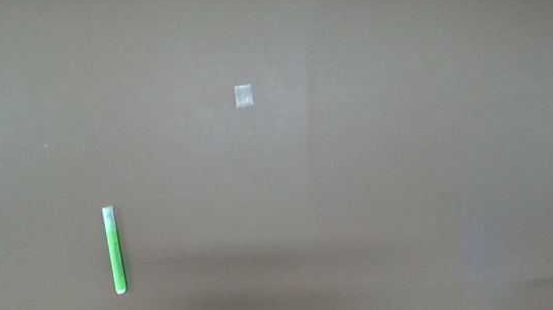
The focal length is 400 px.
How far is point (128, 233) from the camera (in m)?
0.596
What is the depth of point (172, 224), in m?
0.591
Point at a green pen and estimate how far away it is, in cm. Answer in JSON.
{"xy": [109, 215], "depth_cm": 59.1}
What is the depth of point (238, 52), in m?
0.559
